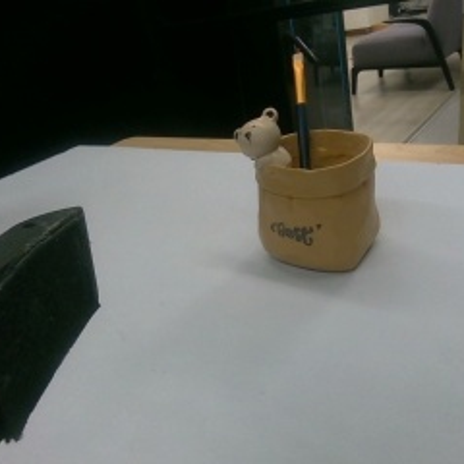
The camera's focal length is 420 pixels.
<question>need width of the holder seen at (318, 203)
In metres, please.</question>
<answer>0.074 metres</answer>
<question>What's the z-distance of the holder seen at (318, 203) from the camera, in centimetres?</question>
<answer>25.6 centimetres</answer>
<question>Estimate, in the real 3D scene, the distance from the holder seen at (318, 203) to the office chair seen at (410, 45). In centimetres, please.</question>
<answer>335.1 centimetres</answer>
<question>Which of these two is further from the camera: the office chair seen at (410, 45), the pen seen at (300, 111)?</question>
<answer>The office chair</answer>
